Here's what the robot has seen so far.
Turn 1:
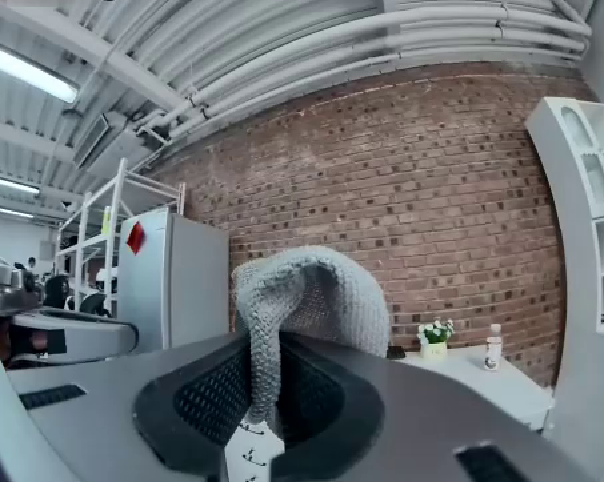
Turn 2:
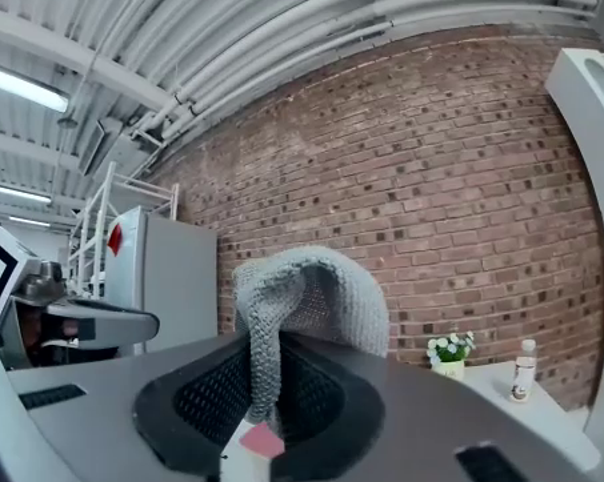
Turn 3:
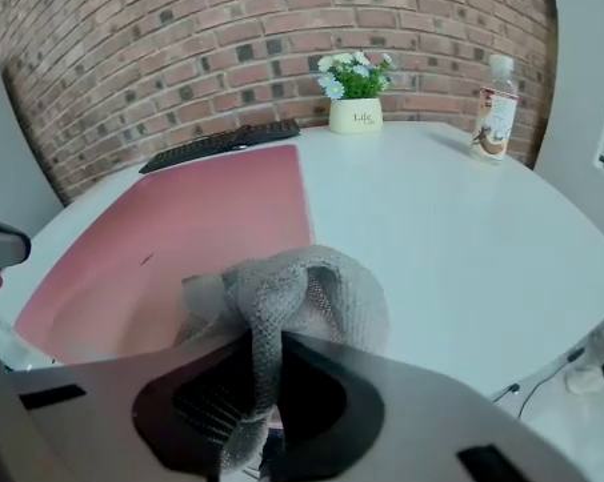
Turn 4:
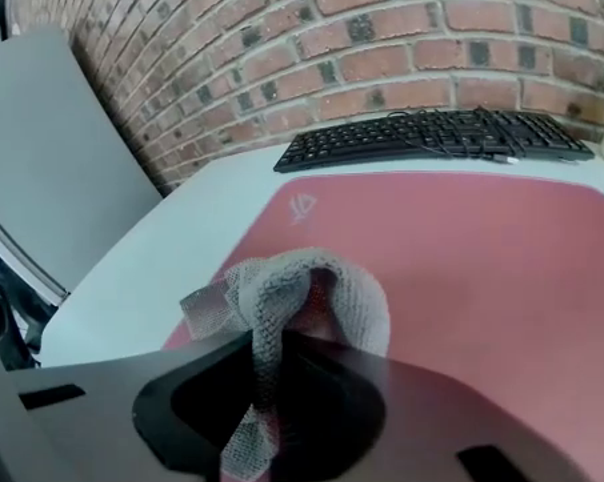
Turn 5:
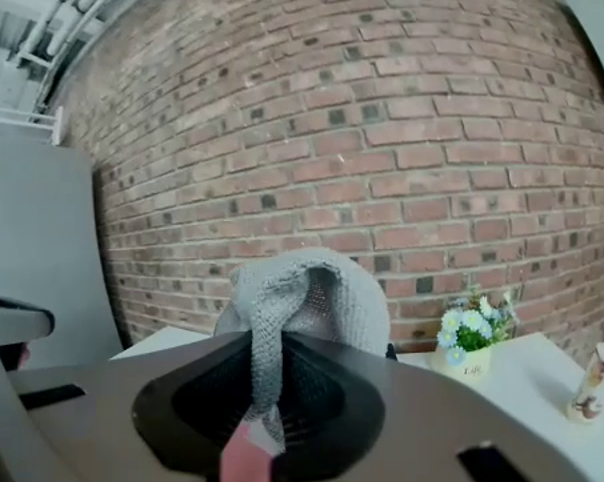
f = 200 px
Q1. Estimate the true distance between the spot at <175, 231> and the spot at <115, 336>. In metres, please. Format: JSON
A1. {"value_m": 0.62}

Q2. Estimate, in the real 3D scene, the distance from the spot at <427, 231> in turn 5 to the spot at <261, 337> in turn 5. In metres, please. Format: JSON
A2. {"value_m": 0.47}

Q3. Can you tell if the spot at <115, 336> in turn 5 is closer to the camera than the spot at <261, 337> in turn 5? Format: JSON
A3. {"value": false}

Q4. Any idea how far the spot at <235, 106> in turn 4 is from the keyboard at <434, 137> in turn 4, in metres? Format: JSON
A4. {"value_m": 0.39}

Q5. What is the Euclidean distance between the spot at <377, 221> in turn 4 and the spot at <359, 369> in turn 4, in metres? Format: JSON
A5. {"value_m": 0.12}

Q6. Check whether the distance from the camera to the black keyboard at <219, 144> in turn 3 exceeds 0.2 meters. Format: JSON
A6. {"value": true}

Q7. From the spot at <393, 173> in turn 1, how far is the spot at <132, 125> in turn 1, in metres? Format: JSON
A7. {"value_m": 2.39}

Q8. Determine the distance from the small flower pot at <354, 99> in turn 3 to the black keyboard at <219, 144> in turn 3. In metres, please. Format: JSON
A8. {"value_m": 0.33}

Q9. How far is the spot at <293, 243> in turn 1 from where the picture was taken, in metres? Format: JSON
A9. {"value_m": 1.26}

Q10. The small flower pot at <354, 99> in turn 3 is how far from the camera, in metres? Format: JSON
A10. {"value_m": 0.38}

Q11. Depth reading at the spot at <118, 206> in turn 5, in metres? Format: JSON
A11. {"value_m": 0.61}

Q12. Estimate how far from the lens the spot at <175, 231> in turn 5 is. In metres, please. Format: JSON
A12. {"value_m": 0.56}

